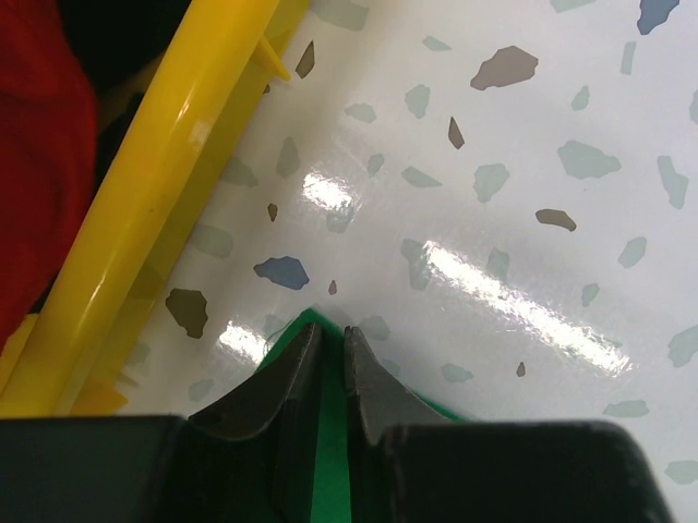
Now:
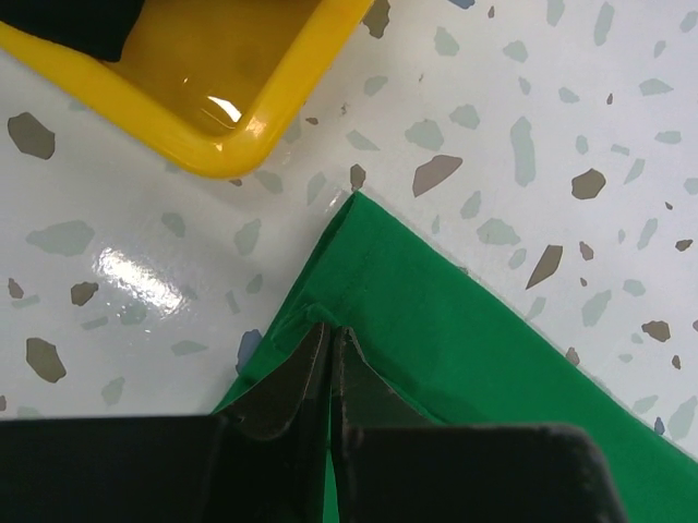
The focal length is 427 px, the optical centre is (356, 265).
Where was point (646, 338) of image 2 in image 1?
out of view
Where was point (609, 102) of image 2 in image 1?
[520, 374]
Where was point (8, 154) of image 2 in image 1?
out of view
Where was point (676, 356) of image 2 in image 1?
out of view
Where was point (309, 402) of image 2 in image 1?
on the gripper
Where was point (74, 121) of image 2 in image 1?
out of view
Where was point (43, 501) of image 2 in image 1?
on the gripper
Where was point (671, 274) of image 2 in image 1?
out of view
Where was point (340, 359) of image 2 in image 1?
on the gripper
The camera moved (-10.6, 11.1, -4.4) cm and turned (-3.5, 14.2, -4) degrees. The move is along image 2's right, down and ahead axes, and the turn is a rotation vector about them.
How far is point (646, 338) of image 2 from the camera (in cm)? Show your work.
Same point in image 1: out of view, so can't triangulate
Depth ≈ 22.6 cm
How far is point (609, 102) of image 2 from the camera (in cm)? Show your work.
Same point in image 1: (520, 374)
Lens distortion: small
Without the rotation = (520, 374) rotated by (3.5, -14.2, 4) degrees = (399, 348)
Parallax in y = 348 - 102 = 246 px
Pixels from centre = 348 - 265 = 83 px
Depth = (focal length * move down - pixels from centre * move ahead) / parallax = (427 * 11.1 - 83 * (-4.4)) / 246 = (4739.7 - (-365.2)) / 246 = 5104.9 / 246 = 20.8 cm
